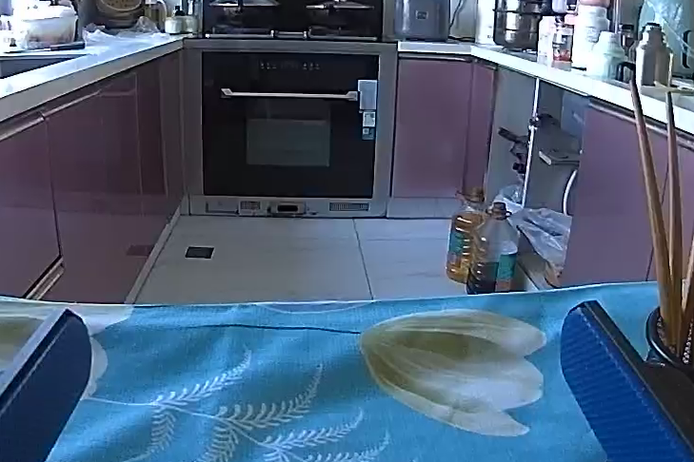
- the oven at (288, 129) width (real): 0.85 metres.
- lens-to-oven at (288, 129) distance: 2.50 metres.
